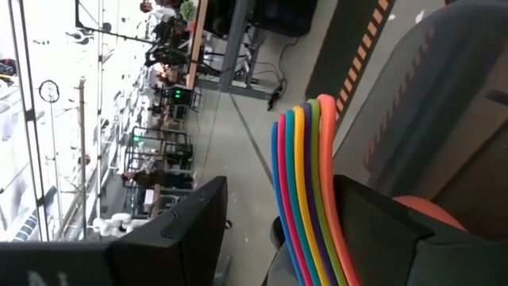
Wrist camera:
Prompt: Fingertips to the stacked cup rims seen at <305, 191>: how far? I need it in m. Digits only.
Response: 0.017

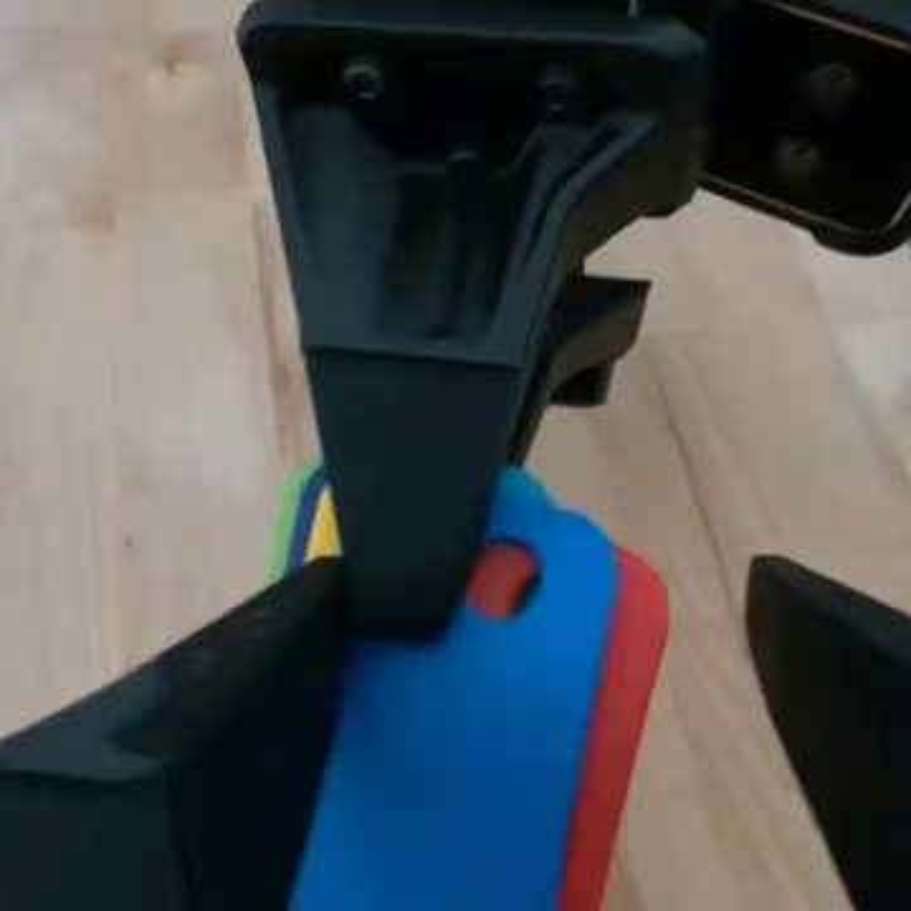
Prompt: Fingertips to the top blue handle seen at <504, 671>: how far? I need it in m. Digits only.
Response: 0.018

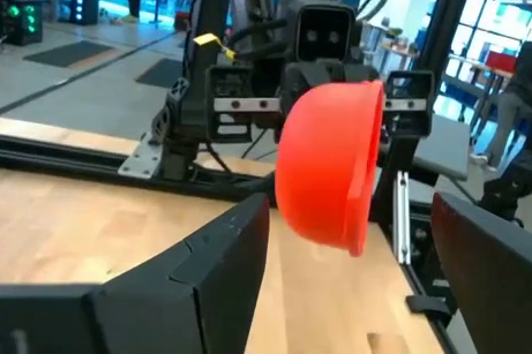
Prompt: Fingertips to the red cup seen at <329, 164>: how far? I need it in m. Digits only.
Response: 0.017

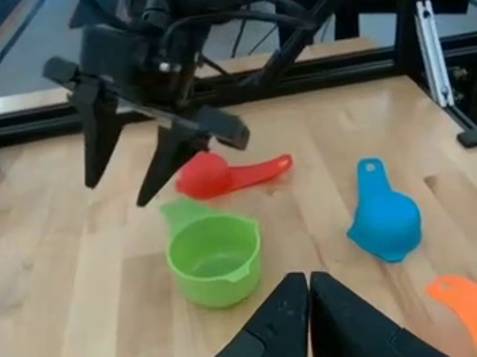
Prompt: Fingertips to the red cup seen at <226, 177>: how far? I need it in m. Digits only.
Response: 0.400

